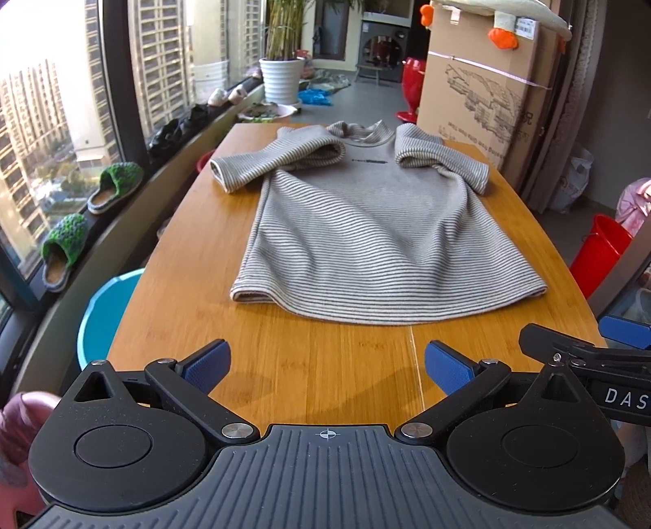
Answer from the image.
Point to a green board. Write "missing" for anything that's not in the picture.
missing

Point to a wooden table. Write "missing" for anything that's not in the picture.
column 195, row 244

